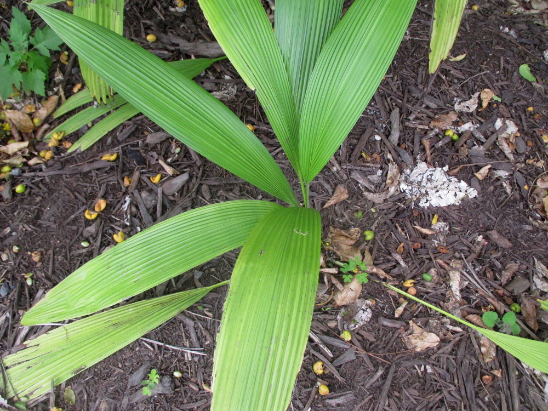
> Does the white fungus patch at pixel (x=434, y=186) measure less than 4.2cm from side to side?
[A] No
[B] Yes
A
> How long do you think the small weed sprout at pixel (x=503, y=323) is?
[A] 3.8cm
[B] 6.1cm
B
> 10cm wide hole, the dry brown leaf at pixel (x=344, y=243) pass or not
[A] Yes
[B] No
A
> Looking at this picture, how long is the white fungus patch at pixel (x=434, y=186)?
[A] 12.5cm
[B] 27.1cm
A
